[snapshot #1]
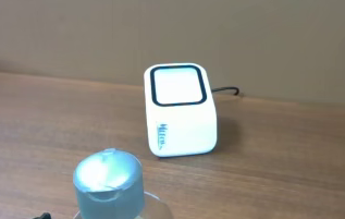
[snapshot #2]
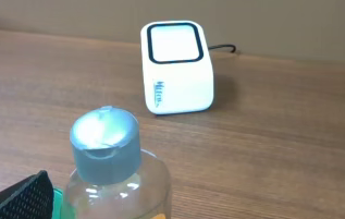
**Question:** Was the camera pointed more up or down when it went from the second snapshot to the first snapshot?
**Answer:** Up

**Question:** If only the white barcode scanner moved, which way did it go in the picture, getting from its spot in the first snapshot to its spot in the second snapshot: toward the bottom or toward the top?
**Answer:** Toward the top

